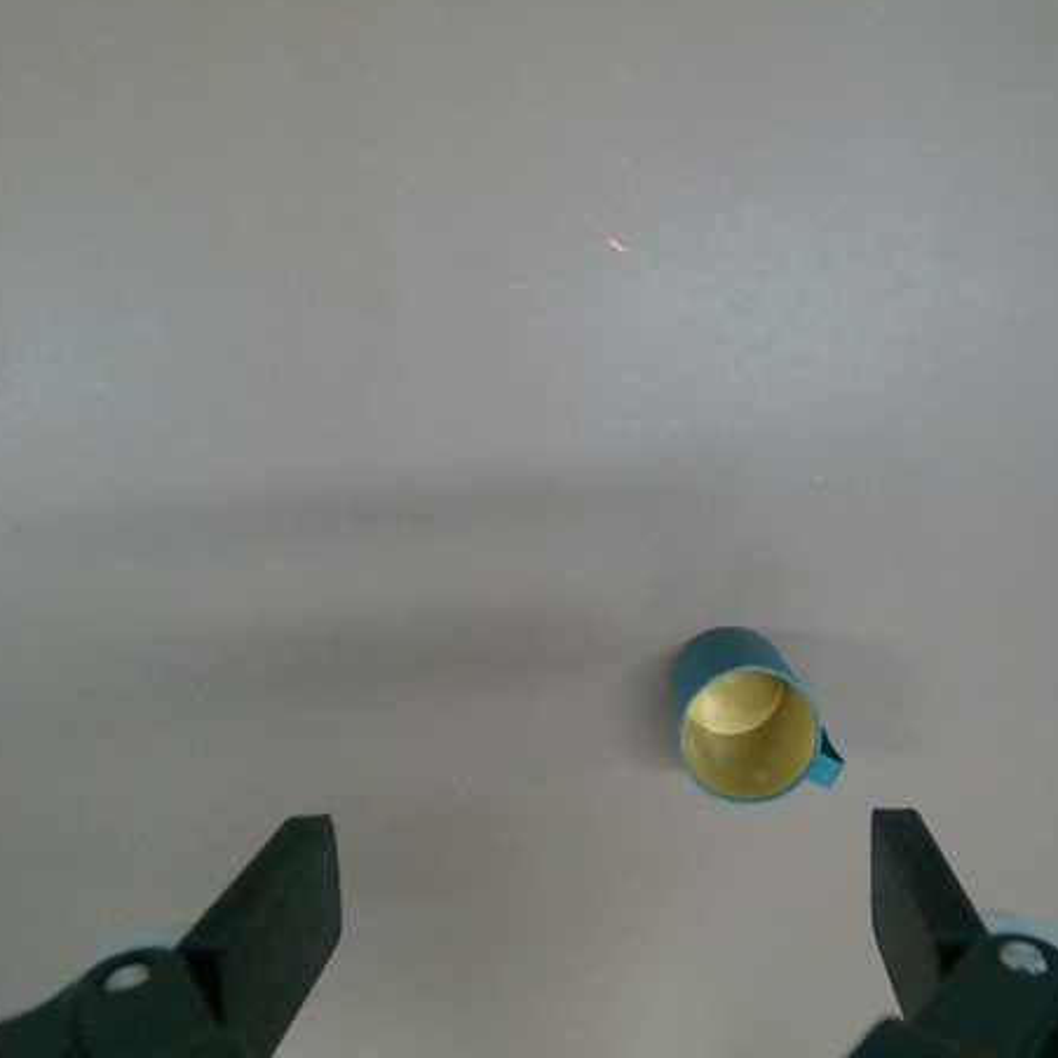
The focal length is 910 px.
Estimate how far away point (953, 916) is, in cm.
11.5
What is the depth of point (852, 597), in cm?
60.0
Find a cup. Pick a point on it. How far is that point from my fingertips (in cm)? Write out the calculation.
Where the fingertips would meet: pixel (605, 829), depth ≈ 16.4 cm
Cup: pixel (756, 740), depth ≈ 58.5 cm
Ahead = object depth - fingertip depth = 58.5 - 16.4 = 42.1 cm
Right of the fingertips ≈ 7.0 cm
Down from the fingertips ≈ 9.6 cm
Distance = √(ahead² + right² + down²) = √(42.1² + 7.0² + 9.6²) = 43.7 cm
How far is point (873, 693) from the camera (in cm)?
60.9
